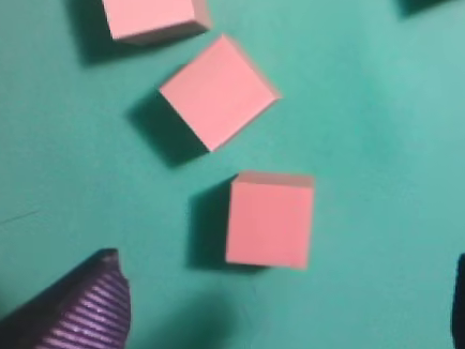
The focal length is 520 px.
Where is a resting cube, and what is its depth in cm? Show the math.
Position in the image: (272, 206)
Opposite edges: (229, 216), (311, 223)
Apparent span = sqrt((311 - 229)**2 + (223 - 216)**2) = 82 px
Physical span ~ 2.9 cm
Distance = focal length * physical span / apparent span = 520 * 2.9 / 82 = 18.4 cm
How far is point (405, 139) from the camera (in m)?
0.212
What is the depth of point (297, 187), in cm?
18.5
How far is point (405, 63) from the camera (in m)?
0.208
